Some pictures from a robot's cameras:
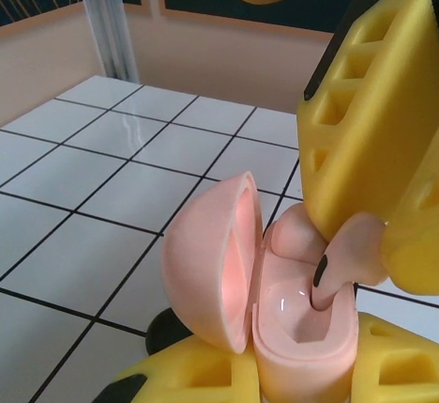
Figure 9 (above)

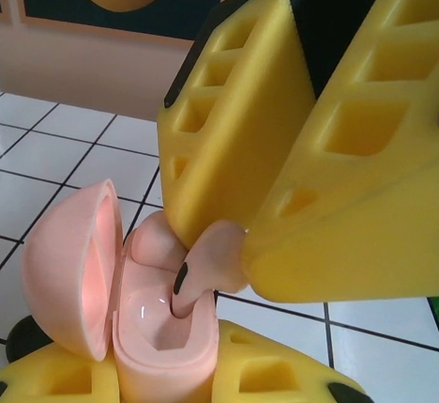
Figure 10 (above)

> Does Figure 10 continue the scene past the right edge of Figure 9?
yes
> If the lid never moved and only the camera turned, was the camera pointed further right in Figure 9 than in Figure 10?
no
